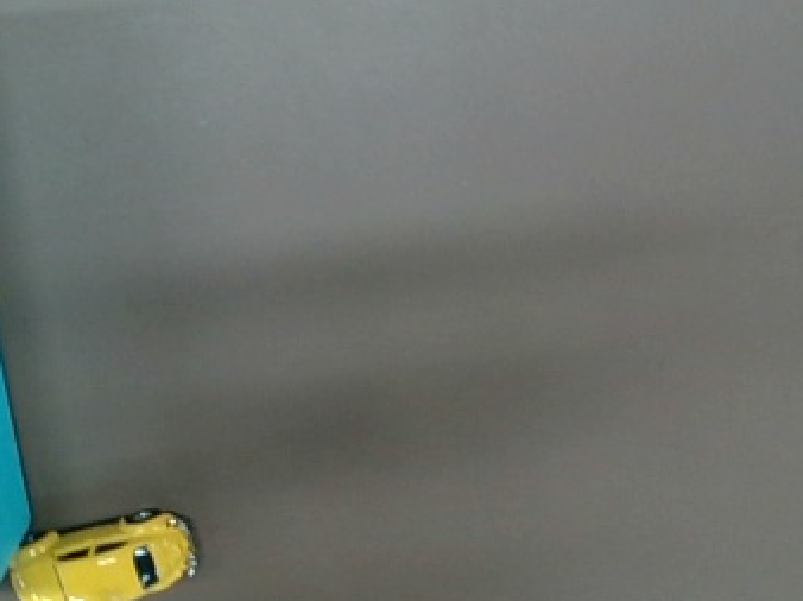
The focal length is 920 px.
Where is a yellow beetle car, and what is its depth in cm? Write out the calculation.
Location: (91, 568)
Endpoints: (12, 585), (195, 544)
Span in the image = √((195 - 12)² + (585 - 544)²) = 188 px
Physical span ≈ 10.6 cm
Depth = focal length × physical span / span in the image = 920 × 10.6 / 188 = 51.9 cm
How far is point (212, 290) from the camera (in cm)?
53.2
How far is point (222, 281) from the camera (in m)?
0.53
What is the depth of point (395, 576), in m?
0.58
